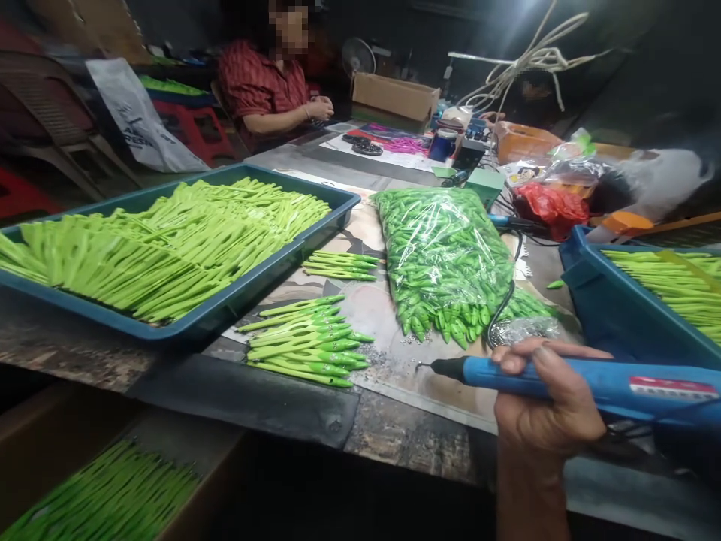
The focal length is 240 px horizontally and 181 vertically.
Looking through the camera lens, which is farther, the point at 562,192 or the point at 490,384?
the point at 562,192

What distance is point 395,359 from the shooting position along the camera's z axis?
0.979 feet

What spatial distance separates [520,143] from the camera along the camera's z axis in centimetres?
126.8

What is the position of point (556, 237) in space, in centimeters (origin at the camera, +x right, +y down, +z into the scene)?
(61.4, -13.7, 68.4)

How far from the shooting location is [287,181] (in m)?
0.531

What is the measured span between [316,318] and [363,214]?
35.6cm

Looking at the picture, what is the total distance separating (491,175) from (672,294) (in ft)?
1.703

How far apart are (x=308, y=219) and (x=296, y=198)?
3.52 inches

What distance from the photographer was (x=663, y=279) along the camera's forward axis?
0.792 feet

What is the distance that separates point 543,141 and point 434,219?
1410 mm

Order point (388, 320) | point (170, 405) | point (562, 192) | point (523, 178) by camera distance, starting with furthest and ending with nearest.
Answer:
point (523, 178), point (562, 192), point (388, 320), point (170, 405)

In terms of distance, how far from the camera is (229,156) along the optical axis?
6.987ft

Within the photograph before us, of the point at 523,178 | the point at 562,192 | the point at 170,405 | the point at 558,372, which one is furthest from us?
the point at 523,178

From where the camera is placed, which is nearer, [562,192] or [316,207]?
[316,207]

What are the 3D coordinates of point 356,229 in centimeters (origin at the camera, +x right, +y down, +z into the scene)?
(-0.6, -11.7, 51.1)

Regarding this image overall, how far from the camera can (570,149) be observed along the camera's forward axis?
72.7cm

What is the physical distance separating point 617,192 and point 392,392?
0.928 meters

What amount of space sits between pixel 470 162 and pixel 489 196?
42.6 centimetres

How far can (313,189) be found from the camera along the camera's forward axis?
1.698 feet

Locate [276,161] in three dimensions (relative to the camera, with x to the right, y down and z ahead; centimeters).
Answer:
(-25.2, -44.3, 75.3)

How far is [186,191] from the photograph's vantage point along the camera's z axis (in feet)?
1.385

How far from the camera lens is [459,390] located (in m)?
0.276

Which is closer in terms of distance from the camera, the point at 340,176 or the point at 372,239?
the point at 372,239
